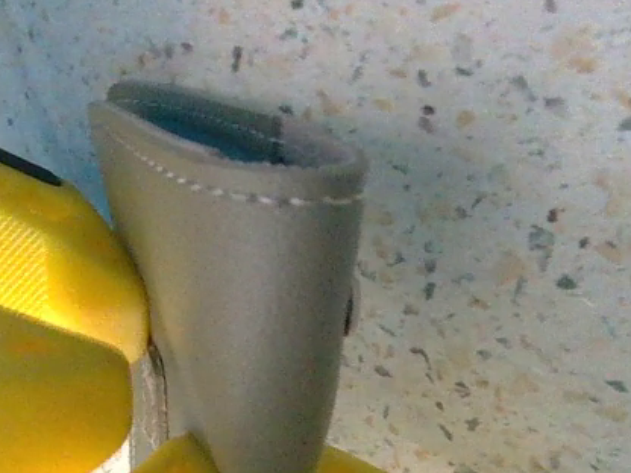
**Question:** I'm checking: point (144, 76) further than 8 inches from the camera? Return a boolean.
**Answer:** False

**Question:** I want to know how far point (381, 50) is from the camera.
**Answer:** 3.3 inches

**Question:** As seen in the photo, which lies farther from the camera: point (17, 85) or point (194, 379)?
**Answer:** Point (17, 85)

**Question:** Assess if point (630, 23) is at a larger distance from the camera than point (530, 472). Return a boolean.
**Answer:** False

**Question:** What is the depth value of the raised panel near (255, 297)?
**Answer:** 2.5 inches

